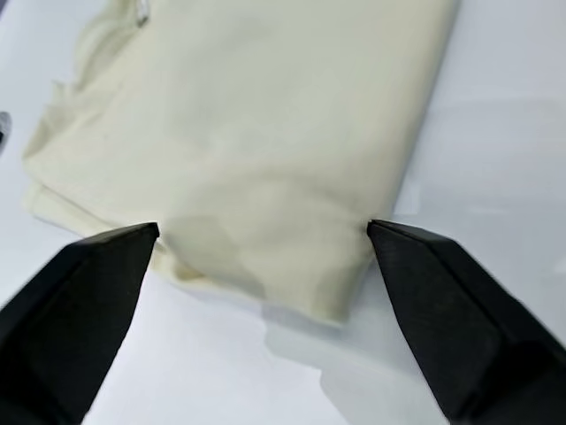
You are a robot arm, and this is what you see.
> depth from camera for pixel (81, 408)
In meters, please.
0.061 m
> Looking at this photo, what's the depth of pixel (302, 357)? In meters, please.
0.113 m
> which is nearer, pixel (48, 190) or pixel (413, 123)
Pixel (413, 123)
